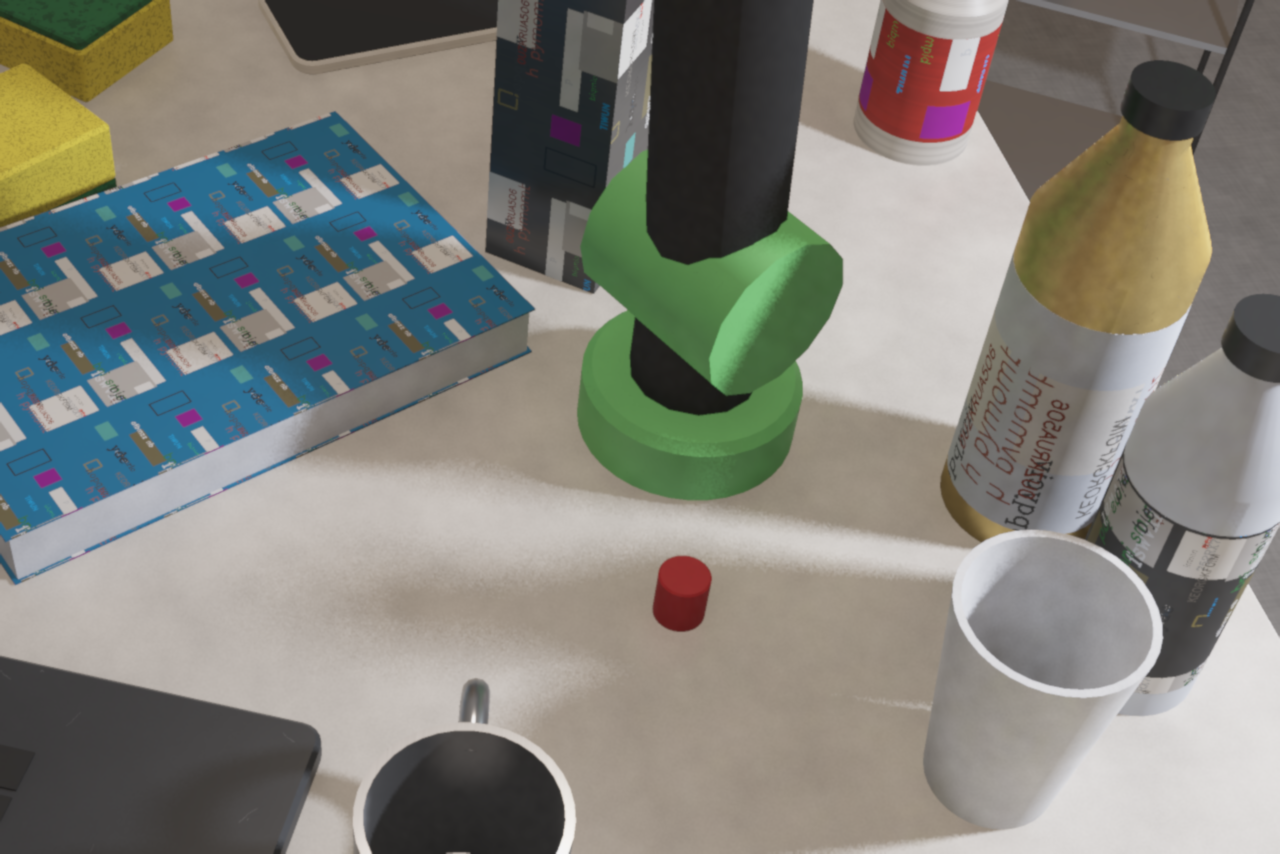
- The cup located at (1048, 638) is how far from the camera (cm)?
= 68
- The bottle located at (1085, 317) is how far from the camera (cm)?
= 68
- Point (48, 123) is how far from the camera (cm)?
= 85
- Point (651, 247) is how far from the camera (cm)?
= 71
